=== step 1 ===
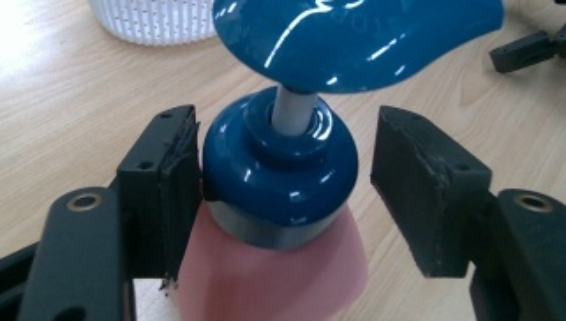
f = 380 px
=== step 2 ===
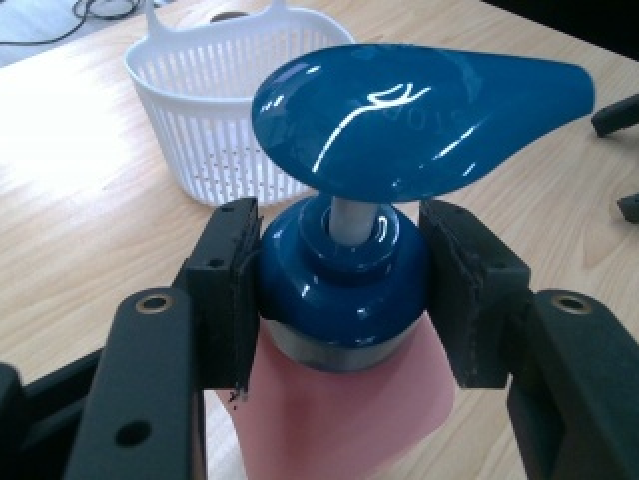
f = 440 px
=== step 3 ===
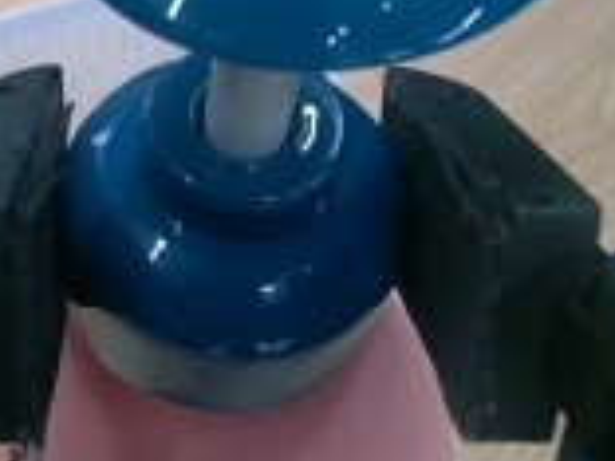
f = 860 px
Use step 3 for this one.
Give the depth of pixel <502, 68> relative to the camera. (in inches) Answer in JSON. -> {"estimate_in": 16.3}
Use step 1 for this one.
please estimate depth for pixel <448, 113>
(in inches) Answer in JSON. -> {"estimate_in": 11.5}
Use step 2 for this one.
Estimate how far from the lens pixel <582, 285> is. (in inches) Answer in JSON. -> {"estimate_in": 11.1}
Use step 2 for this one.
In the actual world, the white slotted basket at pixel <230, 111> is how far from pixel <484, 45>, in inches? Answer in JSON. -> {"estimate_in": 13.7}
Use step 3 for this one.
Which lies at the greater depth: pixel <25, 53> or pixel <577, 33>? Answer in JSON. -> {"estimate": "pixel <577, 33>"}
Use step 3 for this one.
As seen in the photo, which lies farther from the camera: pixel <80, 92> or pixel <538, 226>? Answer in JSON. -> {"estimate": "pixel <80, 92>"}
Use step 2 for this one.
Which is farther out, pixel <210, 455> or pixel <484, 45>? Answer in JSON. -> {"estimate": "pixel <484, 45>"}
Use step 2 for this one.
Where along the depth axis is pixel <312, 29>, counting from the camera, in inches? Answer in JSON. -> {"estimate_in": 11.9}
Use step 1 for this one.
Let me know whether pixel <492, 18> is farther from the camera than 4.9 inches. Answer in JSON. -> {"estimate": false}
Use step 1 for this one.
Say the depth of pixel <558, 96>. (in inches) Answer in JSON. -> {"estimate_in": 12.7}
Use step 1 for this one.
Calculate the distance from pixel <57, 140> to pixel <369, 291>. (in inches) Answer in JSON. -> {"estimate_in": 8.0}
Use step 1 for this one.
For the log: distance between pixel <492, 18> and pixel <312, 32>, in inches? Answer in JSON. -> {"estimate_in": 1.3}
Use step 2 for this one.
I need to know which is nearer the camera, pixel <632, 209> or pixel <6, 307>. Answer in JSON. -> {"estimate": "pixel <6, 307>"}
